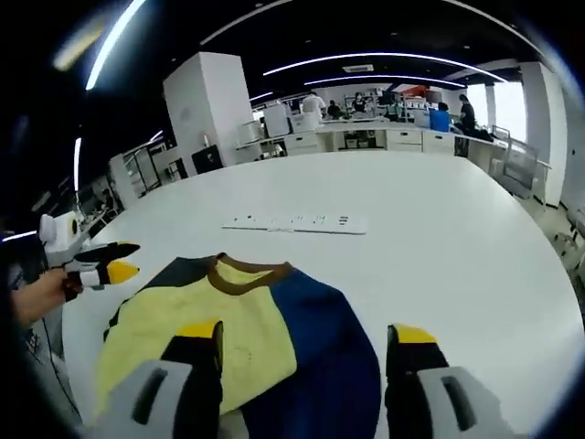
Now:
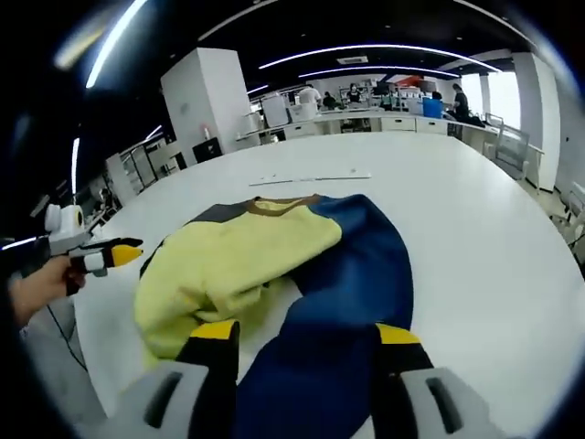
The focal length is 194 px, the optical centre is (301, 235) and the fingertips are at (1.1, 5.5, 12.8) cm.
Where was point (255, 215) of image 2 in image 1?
[212, 287]
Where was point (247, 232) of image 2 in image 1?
[201, 312]
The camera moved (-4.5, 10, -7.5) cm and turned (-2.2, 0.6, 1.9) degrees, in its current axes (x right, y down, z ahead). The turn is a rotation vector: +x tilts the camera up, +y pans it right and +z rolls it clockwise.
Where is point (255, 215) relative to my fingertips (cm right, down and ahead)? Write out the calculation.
Match in image 1: (212, 287)
Lens distortion: too large to triangulate
Depth by eye ≈ 31.9 cm
Right of the camera ≈ -7.8 cm
Down from the camera ≈ -3.5 cm
Offset = (right, down, depth) - fingertips = (-7.8, -3.5, 31.9) - (1.1, 5.5, 12.8) = (-8.9, -9.0, 19.1) cm
Would closing now pinch that exact spot? no
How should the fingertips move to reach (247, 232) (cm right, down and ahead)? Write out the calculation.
Match in image 1: (201, 312)
Lens distortion: too large to triangulate
Depth by eye ≈ 27.2 cm
Right of the camera ≈ -7.9 cm
Down from the camera ≈ -0.5 cm
Offset = (right, down, depth) - fingertips = (-7.9, -0.5, 27.2) - (1.1, 5.5, 12.8) = (-9.0, -6.0, 14.4) cm
Would closing now pinch that exact spot? no
